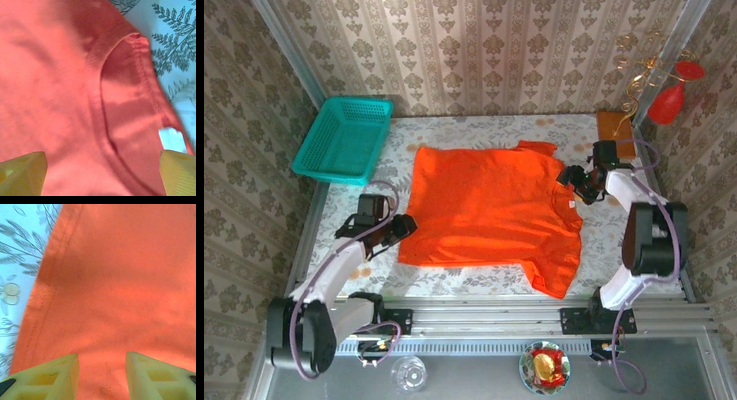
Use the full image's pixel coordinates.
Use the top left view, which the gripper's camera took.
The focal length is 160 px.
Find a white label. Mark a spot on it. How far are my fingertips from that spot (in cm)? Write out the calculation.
Where the fingertips would meet: pixel (103, 158), depth: about 9.3 cm
White label: pixel (172, 139), depth: about 13.0 cm
Ahead = object depth - fingertip depth = 13.0 - 9.3 = 3.7 cm
Right of the fingertips: about 5.7 cm
Down from the fingertips: about -0.1 cm
Straight-line distance = sqrt(ahead^2 + right^2 + down^2) = sqrt(3.7^2 + 5.7^2 + (-0.1)^2) = 6.8 cm
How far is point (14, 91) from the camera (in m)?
0.220
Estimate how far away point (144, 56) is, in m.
0.128
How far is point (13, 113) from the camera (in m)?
0.233
